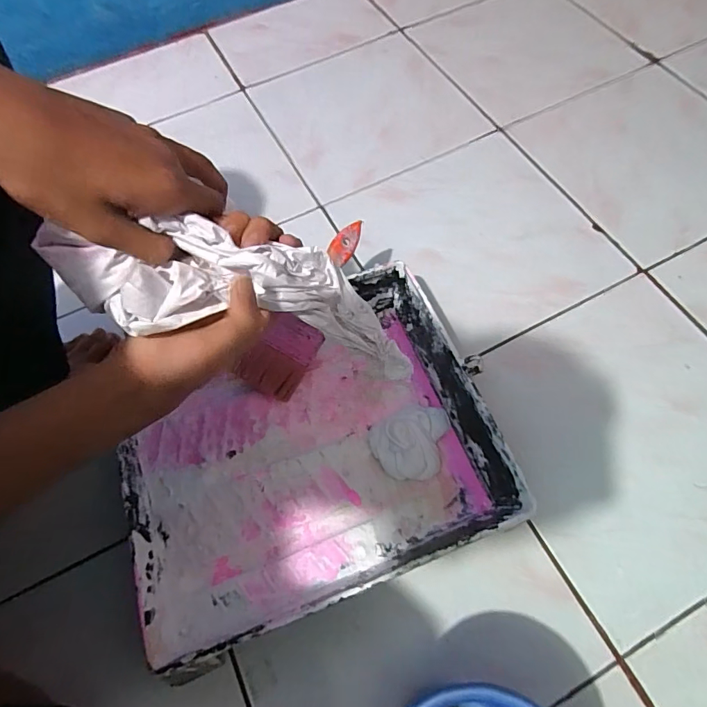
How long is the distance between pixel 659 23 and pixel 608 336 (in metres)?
0.638

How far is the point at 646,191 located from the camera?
24.63 inches

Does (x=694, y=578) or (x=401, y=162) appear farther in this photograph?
(x=401, y=162)

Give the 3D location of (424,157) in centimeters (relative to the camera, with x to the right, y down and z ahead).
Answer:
(10.5, -28.9, 67.1)

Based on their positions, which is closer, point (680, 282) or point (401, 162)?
point (680, 282)

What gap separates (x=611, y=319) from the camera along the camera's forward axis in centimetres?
54.1

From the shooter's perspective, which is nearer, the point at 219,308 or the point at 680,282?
the point at 219,308

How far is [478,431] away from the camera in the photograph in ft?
1.476

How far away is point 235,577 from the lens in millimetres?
410

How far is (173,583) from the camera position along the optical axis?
405 mm

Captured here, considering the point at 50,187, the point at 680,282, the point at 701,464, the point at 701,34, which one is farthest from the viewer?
the point at 701,34

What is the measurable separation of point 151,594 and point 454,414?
32.8cm

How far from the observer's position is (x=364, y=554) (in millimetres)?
415

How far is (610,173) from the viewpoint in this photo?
64.4 cm

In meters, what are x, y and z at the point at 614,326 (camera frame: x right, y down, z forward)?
(0.309, -0.032, 0.536)

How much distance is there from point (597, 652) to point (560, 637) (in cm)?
3.1

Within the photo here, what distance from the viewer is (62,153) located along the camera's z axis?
223 millimetres

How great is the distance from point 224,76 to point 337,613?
2.704 ft

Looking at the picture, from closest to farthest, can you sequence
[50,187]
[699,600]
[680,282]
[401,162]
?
[50,187], [699,600], [680,282], [401,162]

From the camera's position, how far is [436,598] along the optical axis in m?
0.424

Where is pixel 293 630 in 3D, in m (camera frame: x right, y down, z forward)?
(-0.056, 0.260, 0.426)

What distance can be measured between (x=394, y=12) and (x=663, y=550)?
928 mm

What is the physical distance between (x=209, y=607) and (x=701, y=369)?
0.565 metres
